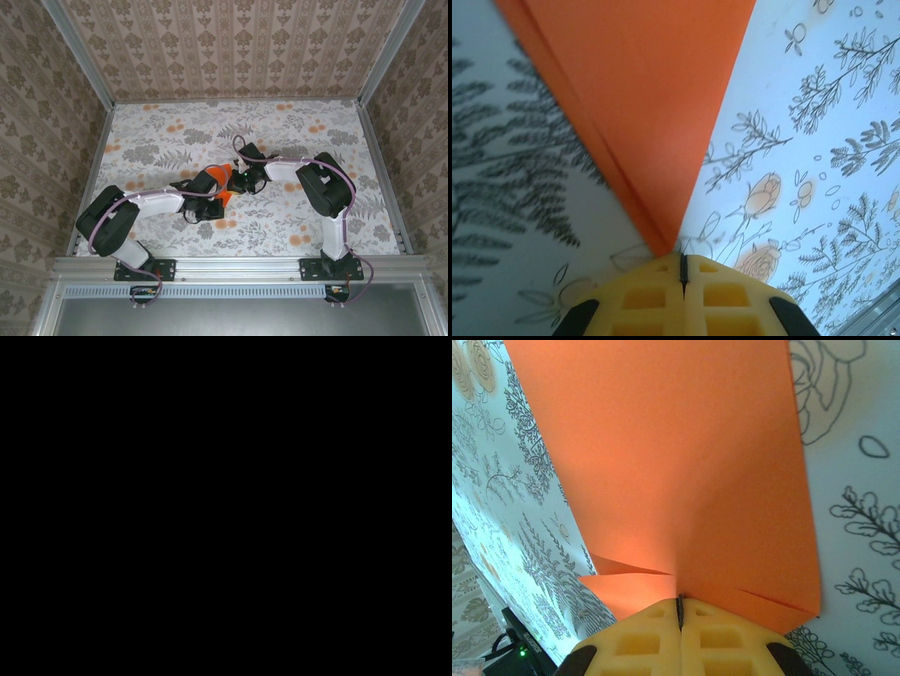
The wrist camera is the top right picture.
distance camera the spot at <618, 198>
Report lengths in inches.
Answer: 3.0 in
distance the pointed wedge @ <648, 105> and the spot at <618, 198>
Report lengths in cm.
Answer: 2.6 cm
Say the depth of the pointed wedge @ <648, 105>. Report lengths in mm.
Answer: 70 mm
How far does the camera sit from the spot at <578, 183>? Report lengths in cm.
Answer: 6.8 cm
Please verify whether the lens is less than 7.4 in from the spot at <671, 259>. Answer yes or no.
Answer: yes
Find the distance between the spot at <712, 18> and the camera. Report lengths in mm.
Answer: 71 mm
